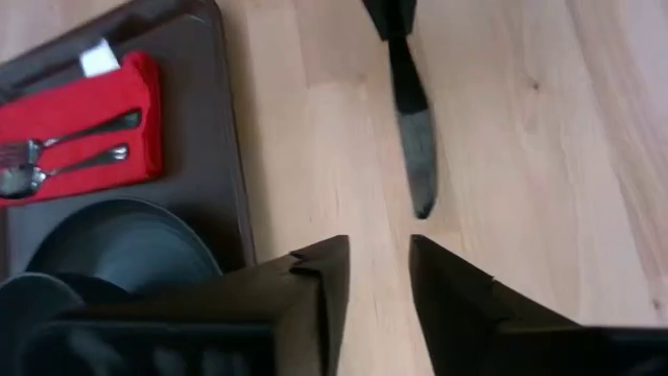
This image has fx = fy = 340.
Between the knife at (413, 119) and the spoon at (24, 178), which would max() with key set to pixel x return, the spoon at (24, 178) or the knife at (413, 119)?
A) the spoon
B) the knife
B)
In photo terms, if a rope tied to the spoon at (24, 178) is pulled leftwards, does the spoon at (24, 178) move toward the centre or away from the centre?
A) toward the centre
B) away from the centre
B)
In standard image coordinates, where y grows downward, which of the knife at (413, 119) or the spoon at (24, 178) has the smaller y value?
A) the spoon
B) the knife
B)
